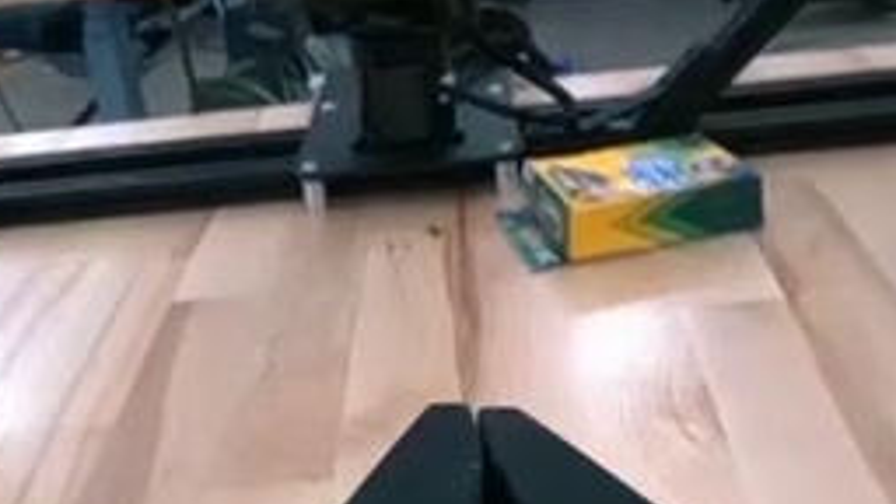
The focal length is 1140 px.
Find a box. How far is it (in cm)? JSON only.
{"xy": [628, 201], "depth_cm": 52.8}
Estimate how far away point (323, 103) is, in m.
0.722
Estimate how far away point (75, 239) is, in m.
0.640
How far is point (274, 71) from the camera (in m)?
2.252
